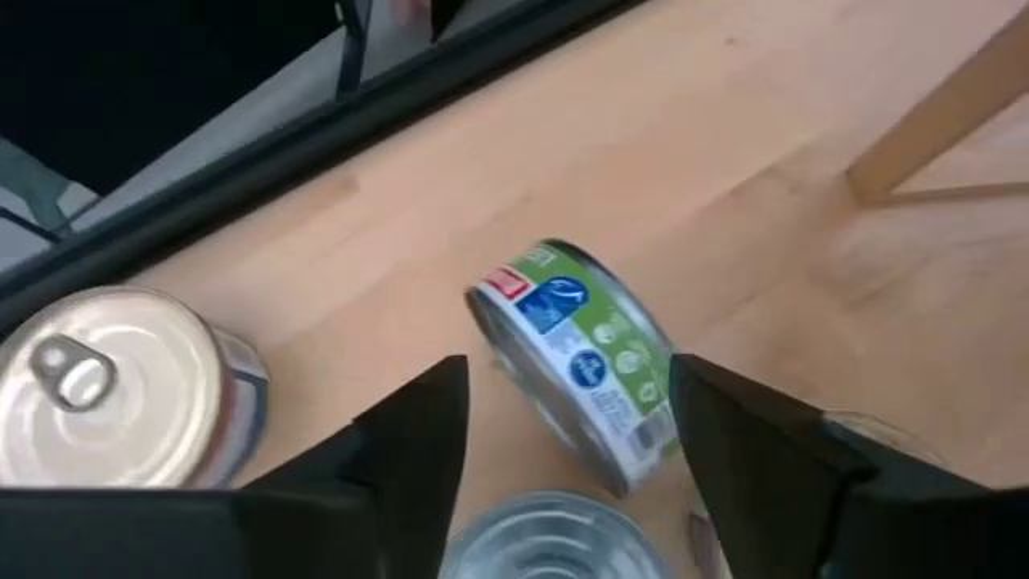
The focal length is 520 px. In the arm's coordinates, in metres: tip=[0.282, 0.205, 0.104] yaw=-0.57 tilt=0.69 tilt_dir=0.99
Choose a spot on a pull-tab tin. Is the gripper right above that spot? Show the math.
Pull-tab tin: pixel (106, 383)
Going straight down, the gripper lands at: (541, 433)
Offset right in the picture ≈ -0.156 m
Offset up in the picture ≈ 0.013 m
Picture right, in the arm's axes = (cos(yaw), sin(yaw)) = (cos(-0.57), sin(-0.57)) = (0.842, -0.540)
Picture up, in the arm's axes = (-sin(yaw), cos(yaw)) = (0.540, 0.842)
Move = offset right × picture right + offset up × picture up = -0.156 × (0.842, -0.540) + 0.013 × (0.540, 0.842) = (-0.124, 0.095) m
Goal = tip + move = (0.282, 0.205) + (-0.124, 0.095) = (0.158, 0.300) m
Length of the move = √((-0.124)² + 0.095²) = 0.156 m
Lined up (within 0.02 m)? 0.156 ≥ 0.02, so no
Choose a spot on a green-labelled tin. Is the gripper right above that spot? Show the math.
Green-labelled tin: pixel (574, 357)
Going straight down, the gripper lands at: (541, 433)
Offset right in the picture ≈ 0.005 m
Offset up in the picture ≈ 0.013 m
Picture right, in the arm's axes = (cos(yaw), sin(yaw)) = (cos(-0.57), sin(-0.57)) = (0.842, -0.540)
Picture up, in the arm's axes = (-sin(yaw), cos(yaw)) = (0.540, 0.842)
Move = offset right × picture right + offset up × picture up = 0.005 × (0.842, -0.540) + 0.013 × (0.540, 0.842) = (0.011, 0.008) m
Goal = tip + move = (0.282, 0.205) + (0.011, 0.008) = (0.293, 0.213) m
Length of the move = √(0.011² + 0.008²) = 0.014 m
Lined up (within 0.02 m)? 0.014 < 0.02, so yes
